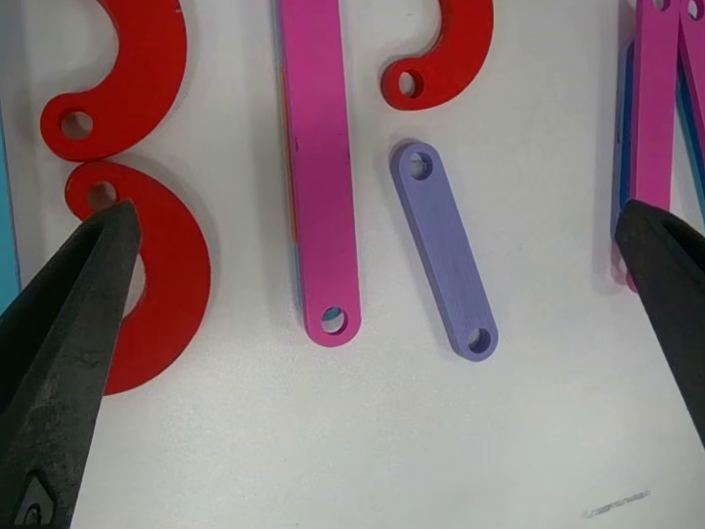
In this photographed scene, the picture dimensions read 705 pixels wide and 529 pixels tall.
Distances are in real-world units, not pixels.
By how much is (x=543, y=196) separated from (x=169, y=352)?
0.16 meters

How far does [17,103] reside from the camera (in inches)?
6.90

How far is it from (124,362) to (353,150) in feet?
0.34

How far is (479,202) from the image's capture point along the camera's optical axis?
0.24 metres

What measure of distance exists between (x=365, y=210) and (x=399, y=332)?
0.156 ft

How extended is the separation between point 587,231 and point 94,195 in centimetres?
19.4

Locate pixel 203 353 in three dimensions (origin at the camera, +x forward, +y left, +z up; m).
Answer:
(0.205, 0.050, -0.030)

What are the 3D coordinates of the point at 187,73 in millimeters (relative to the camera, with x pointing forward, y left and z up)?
(193, 53, 61)

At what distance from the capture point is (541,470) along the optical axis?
26.6cm

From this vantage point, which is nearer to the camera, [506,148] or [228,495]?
[228,495]

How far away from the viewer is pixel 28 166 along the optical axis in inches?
7.02

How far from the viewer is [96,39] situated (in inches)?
7.13

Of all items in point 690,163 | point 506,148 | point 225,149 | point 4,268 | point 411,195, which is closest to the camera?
point 4,268

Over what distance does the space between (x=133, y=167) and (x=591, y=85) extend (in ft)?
0.60

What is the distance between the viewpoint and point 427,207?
0.22m

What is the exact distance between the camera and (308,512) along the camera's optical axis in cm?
22.7

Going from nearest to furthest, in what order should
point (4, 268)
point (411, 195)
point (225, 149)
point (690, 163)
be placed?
point (4, 268)
point (225, 149)
point (411, 195)
point (690, 163)

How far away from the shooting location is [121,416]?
0.648 ft

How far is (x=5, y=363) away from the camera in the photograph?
0.08 meters

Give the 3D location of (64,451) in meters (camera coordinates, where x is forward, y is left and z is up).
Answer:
(0.085, 0.040, -0.026)

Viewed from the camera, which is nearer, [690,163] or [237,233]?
[237,233]

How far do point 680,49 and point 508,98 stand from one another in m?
0.09
